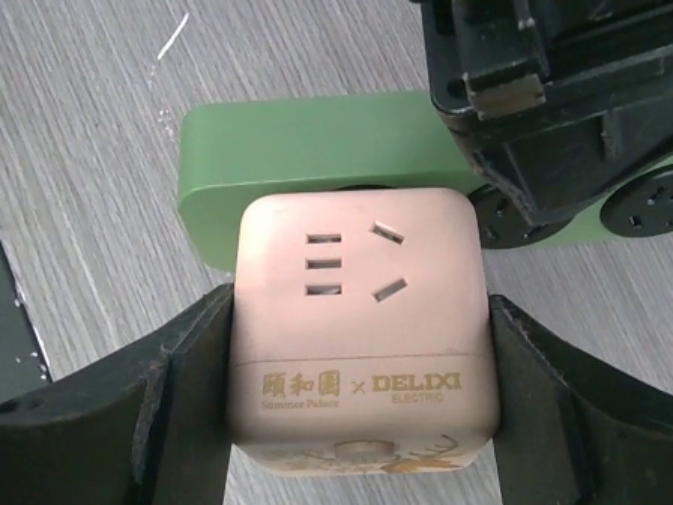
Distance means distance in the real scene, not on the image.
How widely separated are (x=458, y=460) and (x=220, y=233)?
0.280 feet

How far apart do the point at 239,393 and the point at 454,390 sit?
0.043 m

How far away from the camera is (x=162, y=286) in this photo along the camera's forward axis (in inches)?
9.85

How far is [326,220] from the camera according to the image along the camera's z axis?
13.4 cm

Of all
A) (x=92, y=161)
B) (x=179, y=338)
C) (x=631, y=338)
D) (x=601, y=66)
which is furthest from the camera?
(x=92, y=161)

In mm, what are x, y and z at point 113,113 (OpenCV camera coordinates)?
(-96, -60, 257)

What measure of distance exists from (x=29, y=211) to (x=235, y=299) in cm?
16.3

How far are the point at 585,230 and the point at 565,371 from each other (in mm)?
103

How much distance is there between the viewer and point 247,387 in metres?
0.120

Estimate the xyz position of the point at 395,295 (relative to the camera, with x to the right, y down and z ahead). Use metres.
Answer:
(0.013, 0.009, 0.125)

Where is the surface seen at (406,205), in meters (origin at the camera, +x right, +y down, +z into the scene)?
(0.016, -0.011, 0.134)

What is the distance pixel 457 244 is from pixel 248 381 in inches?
2.08

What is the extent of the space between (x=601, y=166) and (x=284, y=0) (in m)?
0.179

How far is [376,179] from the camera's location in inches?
5.71

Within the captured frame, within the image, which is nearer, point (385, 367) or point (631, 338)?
point (385, 367)

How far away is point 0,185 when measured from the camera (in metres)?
0.258

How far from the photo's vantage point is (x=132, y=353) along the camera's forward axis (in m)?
0.101

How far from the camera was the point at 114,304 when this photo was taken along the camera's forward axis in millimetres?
251

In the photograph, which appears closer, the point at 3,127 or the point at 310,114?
the point at 310,114

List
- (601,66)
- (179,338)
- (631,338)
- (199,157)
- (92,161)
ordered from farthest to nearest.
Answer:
(92,161) > (631,338) > (199,157) > (179,338) > (601,66)

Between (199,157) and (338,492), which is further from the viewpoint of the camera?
(338,492)

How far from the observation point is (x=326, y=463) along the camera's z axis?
0.133 meters

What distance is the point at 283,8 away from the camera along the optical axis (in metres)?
0.256
